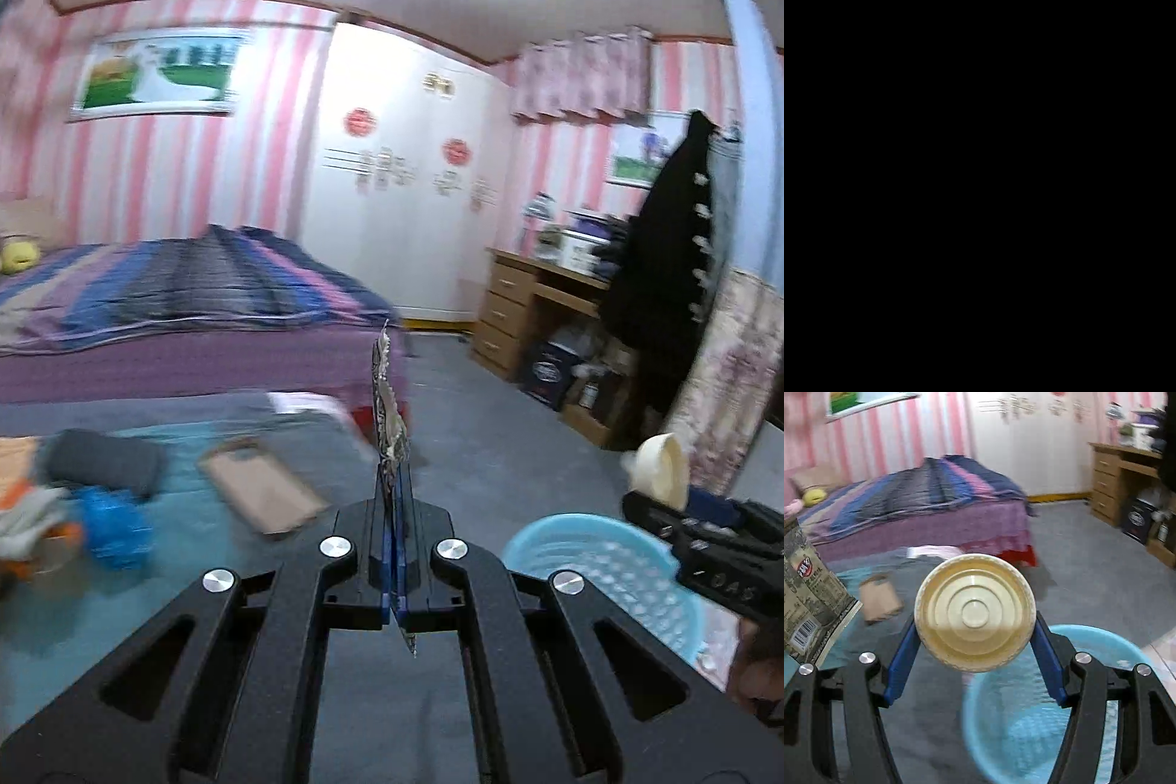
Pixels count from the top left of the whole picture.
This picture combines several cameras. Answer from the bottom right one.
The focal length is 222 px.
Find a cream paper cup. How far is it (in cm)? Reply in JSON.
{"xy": [975, 612], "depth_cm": 11.1}
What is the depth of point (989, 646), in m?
0.104
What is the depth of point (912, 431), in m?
2.396
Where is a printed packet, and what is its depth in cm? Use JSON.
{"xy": [794, 594], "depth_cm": 14.7}
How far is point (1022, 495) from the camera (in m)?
1.004
